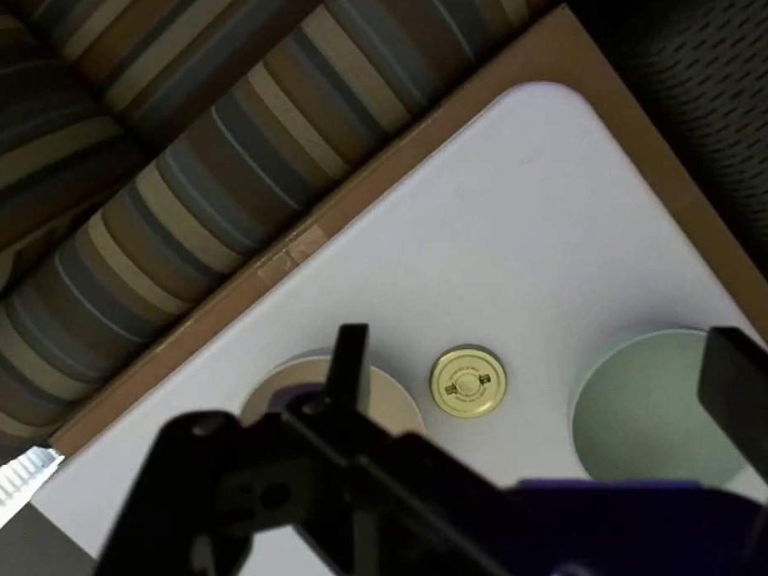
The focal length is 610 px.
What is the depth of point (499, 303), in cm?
52.5
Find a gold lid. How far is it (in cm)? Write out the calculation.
Location: (468, 382)
Opposite edges: (430, 382), (506, 382)
Size in the image = 506 − 430 = 76 px
Real size ≈ 6.7 cm
Distance from the camera = focal length × real size ÷ size in the image = 610 × 6.7 ÷ 76 = 53.8 cm
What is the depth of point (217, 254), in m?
0.584
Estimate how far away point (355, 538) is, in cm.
9.8
